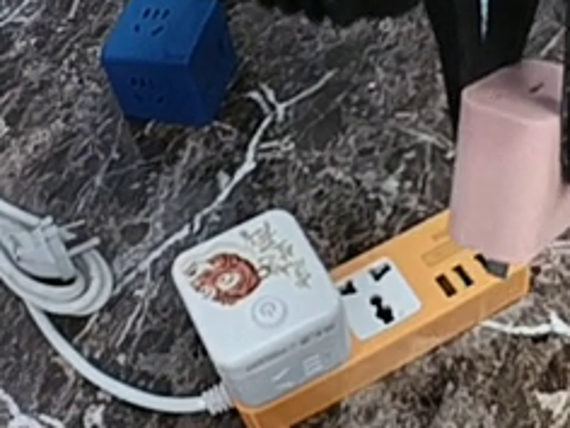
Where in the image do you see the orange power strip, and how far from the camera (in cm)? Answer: (x=411, y=298), 38cm
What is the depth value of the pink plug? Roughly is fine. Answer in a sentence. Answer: The pink plug sits about 20cm away.
